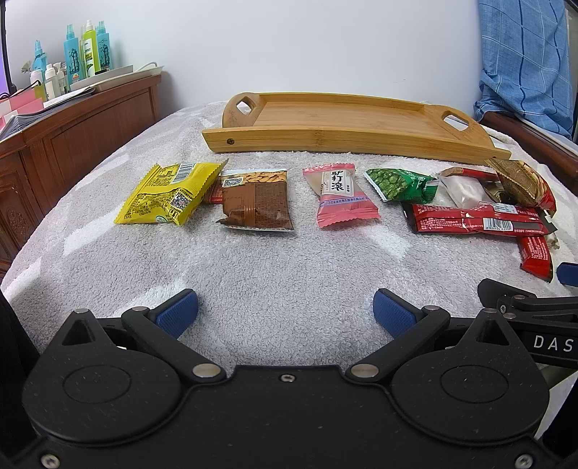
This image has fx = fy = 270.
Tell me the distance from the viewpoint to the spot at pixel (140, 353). 60 mm
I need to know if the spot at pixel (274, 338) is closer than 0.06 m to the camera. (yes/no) No
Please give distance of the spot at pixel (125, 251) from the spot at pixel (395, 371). 191 mm
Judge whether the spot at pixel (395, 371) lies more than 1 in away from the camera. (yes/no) Yes
